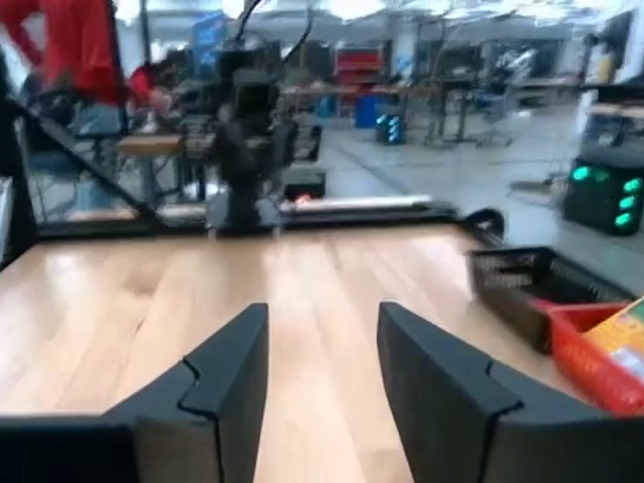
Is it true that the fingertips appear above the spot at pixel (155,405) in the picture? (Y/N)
Y

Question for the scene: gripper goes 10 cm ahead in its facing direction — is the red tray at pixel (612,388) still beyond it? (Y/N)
Y

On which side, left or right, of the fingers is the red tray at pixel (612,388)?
Right

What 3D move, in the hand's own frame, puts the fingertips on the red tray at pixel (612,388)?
Right 23.2 cm, down 16.0 cm, forward 17.8 cm

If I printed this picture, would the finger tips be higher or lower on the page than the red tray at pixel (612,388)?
Higher

